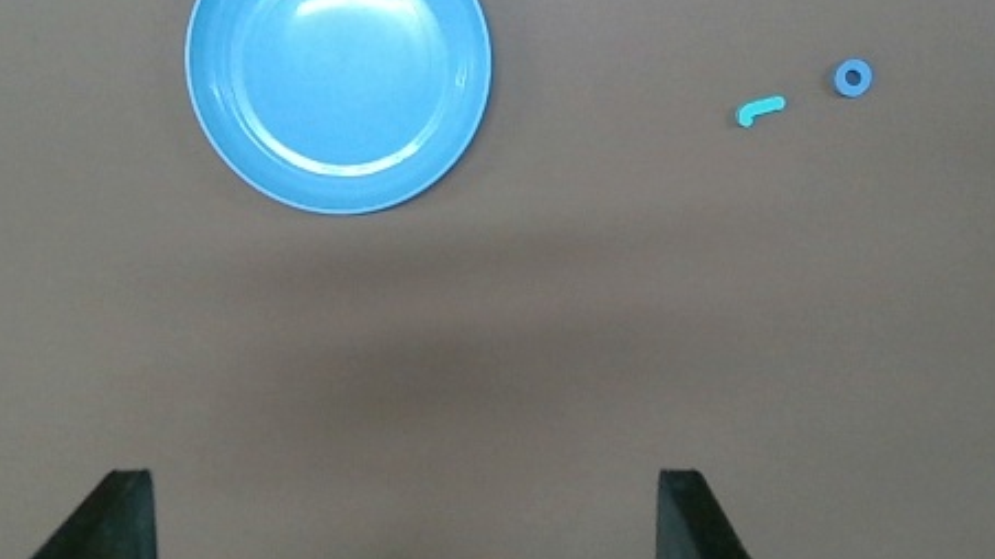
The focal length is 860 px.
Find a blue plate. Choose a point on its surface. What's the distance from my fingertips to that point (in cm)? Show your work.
Where the fingertips would meet: at (409, 488), depth ≈ 16.4 cm
Blue plate: at (335, 36), depth ≈ 56.8 cm
Forward = object depth - fingertip depth = 56.8 - 16.4 = 40.4 cm
Right of the fingertips ≈ -7.4 cm
Down from the fingertips ≈ -14.9 cm
Straight-line distance = √(forward² + right² + down²) = √(40.4² + (-7.4)² + (-14.9)²) = 43.7 cm
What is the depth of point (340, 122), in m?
0.575
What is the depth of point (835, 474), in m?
0.616
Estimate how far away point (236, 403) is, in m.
0.606
